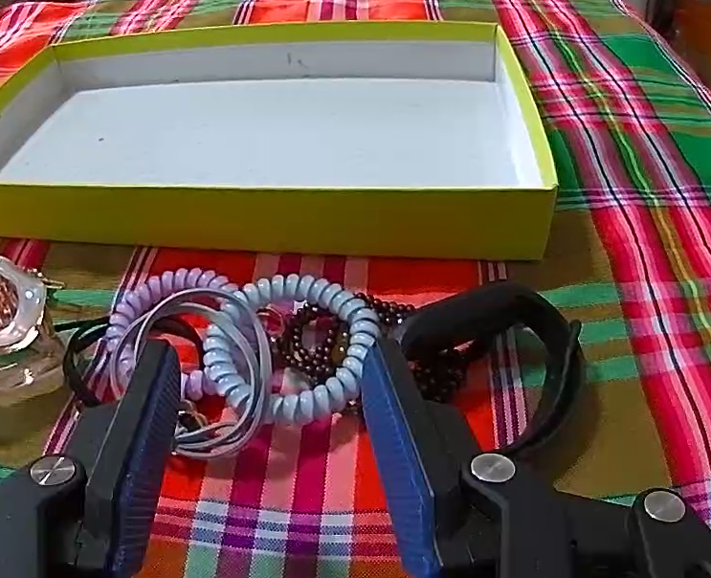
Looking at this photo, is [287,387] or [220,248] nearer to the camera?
[287,387]

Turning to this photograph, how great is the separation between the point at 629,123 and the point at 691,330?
13.3 cm

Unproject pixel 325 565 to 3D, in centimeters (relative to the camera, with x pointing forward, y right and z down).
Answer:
(14.4, -0.6, 7.3)

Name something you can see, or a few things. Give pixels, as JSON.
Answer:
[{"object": "black band", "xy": [501, 324]}, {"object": "spiral ties", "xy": [272, 353]}]

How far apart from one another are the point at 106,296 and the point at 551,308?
161 mm

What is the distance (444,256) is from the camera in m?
0.22

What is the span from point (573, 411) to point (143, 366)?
5.20 inches

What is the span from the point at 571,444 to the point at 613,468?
1.6 cm

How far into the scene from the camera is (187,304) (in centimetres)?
20.1

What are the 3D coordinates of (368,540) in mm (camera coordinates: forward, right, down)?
(148, 5, 67)

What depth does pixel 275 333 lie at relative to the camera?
194 mm

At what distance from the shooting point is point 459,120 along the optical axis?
28.3 centimetres

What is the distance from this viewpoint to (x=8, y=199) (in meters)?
0.22

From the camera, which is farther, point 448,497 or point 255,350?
point 255,350

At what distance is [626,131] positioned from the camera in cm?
27.5

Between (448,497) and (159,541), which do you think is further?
(159,541)

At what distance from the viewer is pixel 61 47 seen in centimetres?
31.6

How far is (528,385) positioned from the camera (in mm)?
185
